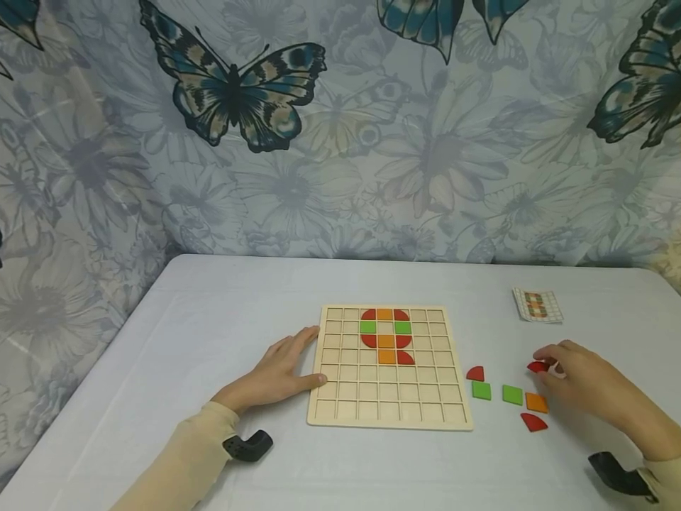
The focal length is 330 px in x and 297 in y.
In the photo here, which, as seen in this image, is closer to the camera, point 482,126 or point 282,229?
point 482,126

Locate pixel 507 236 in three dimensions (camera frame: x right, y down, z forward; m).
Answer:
(0.330, -0.043, 0.645)

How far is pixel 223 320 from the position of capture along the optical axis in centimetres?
58.8

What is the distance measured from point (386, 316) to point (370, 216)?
0.221m

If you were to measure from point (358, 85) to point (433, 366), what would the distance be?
47.7 cm

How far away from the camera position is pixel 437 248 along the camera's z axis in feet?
2.209

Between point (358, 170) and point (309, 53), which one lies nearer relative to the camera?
point (309, 53)

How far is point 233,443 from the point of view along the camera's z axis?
0.402 m

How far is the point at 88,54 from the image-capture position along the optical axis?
47.5cm

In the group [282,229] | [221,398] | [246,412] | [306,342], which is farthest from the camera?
[282,229]

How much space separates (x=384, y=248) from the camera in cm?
71.5

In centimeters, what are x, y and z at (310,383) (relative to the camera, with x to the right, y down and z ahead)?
(-4.3, 20.3, 47.7)

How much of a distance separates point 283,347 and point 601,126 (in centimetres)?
59.8

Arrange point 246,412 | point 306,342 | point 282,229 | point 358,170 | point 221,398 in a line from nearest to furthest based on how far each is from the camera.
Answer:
point 221,398
point 246,412
point 306,342
point 358,170
point 282,229

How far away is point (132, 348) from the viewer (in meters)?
0.553

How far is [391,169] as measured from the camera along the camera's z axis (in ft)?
1.904

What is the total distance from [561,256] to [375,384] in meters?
0.511

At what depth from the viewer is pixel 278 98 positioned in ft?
1.575

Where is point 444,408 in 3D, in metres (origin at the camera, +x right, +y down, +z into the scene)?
(0.143, 0.235, 0.454)

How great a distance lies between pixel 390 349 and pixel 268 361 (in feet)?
0.627

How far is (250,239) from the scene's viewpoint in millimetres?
702

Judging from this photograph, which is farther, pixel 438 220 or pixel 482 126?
pixel 438 220

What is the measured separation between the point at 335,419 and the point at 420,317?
0.755 ft
